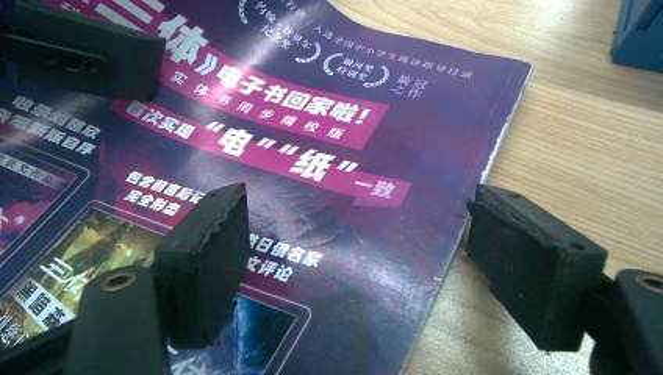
For pixel <211, 210> and pixel <133, 139>, which is farther from the camera?

Pixel <133, 139>

For pixel <458, 103> and pixel <366, 338>, which is farther from the camera?

Pixel <458, 103>

For pixel <114, 160> and pixel <433, 228>, which is farther from the camera?

Pixel <114, 160>

How far into the scene is pixel <504, 67>, counting from the camera?

129mm

Give me the direct distance from pixel <458, 103> to pixel <114, 160>.

129mm

